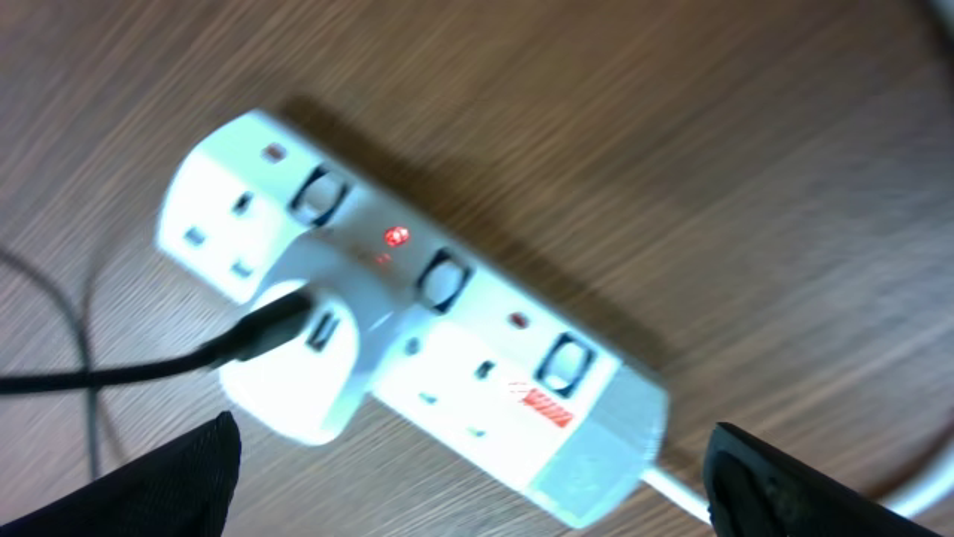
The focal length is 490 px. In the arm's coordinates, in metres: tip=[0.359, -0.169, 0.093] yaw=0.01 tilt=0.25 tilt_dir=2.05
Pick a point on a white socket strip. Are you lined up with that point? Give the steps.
White socket strip: pixel (436, 336)
Spot straight below the gripper: (500, 317)
Error right in the picture ≈ -0.023 m
Error up in the picture ≈ -0.008 m
Picture right, in the arm's axes = (cos(yaw), sin(yaw)) = (cos(0.01), sin(0.01)) = (1.000, 0.010)
Picture up, in the arm's axes = (-sin(yaw), cos(yaw)) = (-0.010, 1.000)
Move = error right × picture right + error up × picture up = -0.023 × (1.000, 0.010) + (-0.008) × (-0.010, 1.000) = (-0.023, -0.008) m
Goal = tip + move = (0.359, -0.169) + (-0.023, -0.008) = (0.336, -0.177) m
Length of the move = √((-0.023)² + (-0.008)²) = 0.024 m
Lined up (within 0.02 m)? 0.024 ≥ 0.02, so no
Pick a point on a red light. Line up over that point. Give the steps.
Red light: pixel (395, 236)
Spot straight below the gripper: (500, 317)
Error right in the picture ≈ -0.038 m
Error up in the picture ≈ 0.028 m
Picture right, in the arm's axes = (cos(yaw), sin(yaw)) = (cos(0.01), sin(0.01)) = (1.000, 0.010)
Picture up, in the arm's axes = (-sin(yaw), cos(yaw)) = (-0.010, 1.000)
Move = error right × picture right + error up × picture up = -0.038 × (1.000, 0.010) + 0.028 × (-0.010, 1.000) = (-0.038, 0.028) m
Goal = tip + move = (0.359, -0.169) + (-0.038, 0.028) = (0.321, -0.141) m
Length of the move = √((-0.038)² + 0.028²) = 0.047 m
Lined up before the move (within 0.02 m)? 0.047 ≥ 0.02, so no
